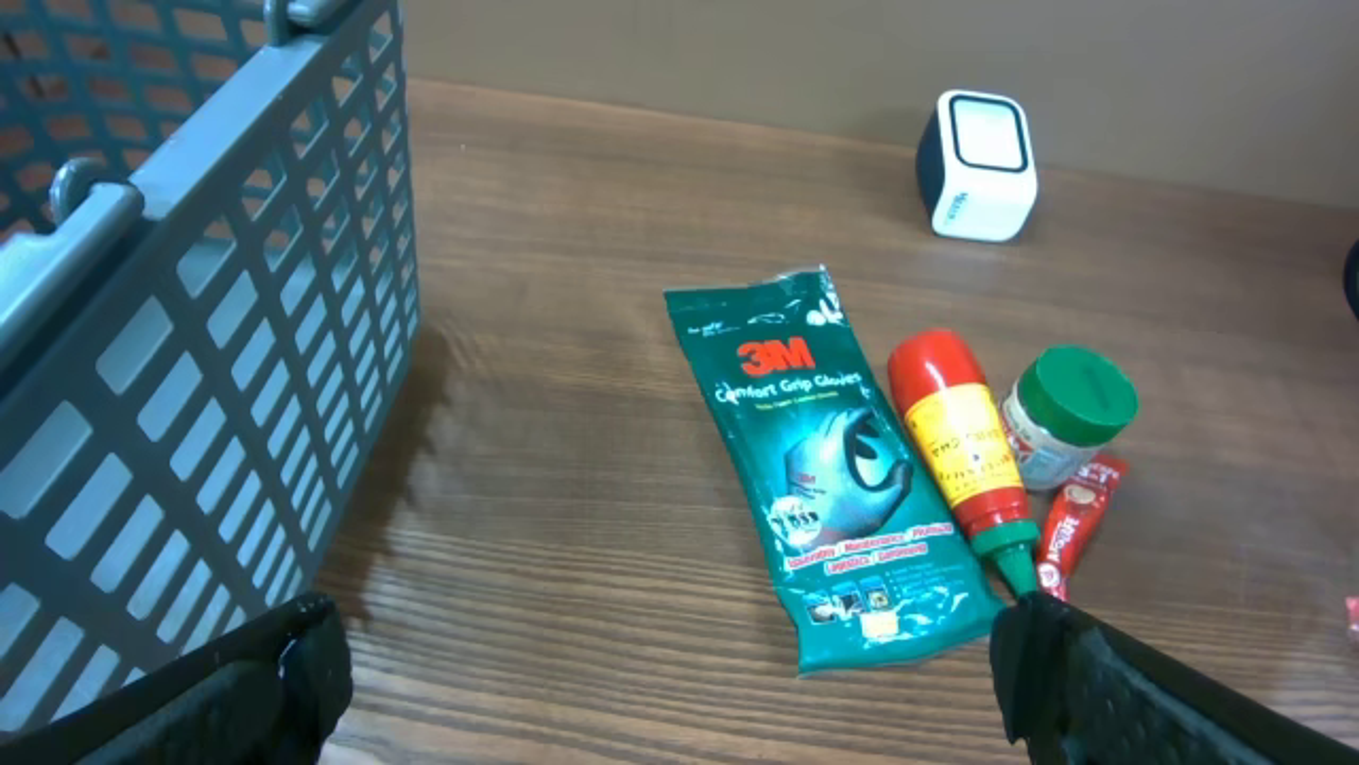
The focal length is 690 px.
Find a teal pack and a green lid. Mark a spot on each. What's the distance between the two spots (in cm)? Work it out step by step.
Teal pack: at (875, 570), depth ≈ 39.9 cm
Green lid: at (1077, 394), depth ≈ 42.6 cm
Offset in the image plane ≈ 16.8 cm
Depth offset = 42.6 − 39.9 = 2.7 cm
Total distance = √(offset in the image plane² + depth offset²) = √(16.8² + 2.7²) = 17.0 cm
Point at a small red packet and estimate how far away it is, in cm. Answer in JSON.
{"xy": [1084, 498], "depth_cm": 46.2}
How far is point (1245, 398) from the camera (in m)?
0.566
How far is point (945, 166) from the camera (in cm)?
61.5
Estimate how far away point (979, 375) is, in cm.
46.1
